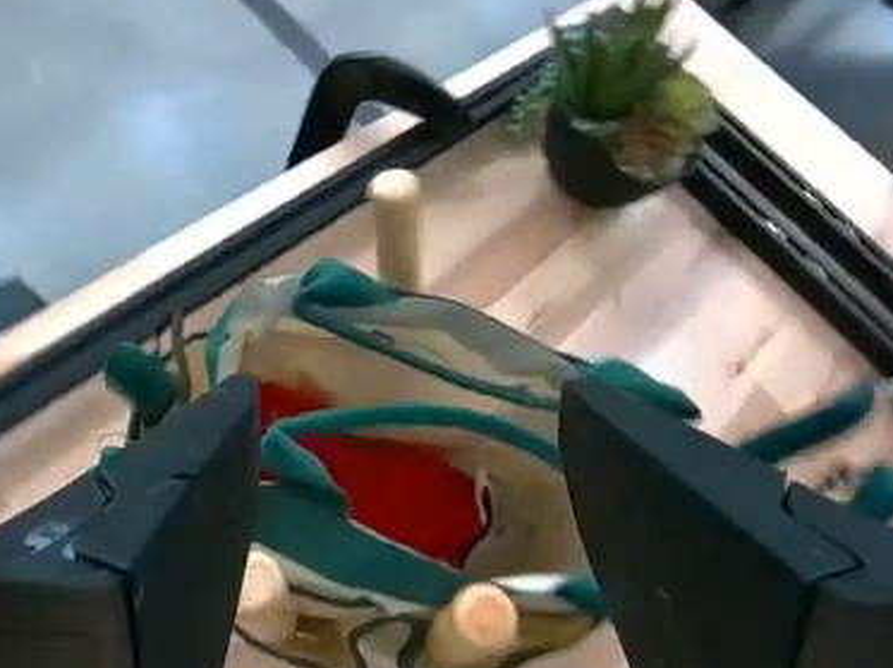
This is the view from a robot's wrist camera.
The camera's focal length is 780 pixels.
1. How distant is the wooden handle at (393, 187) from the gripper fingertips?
It's 157 millimetres.
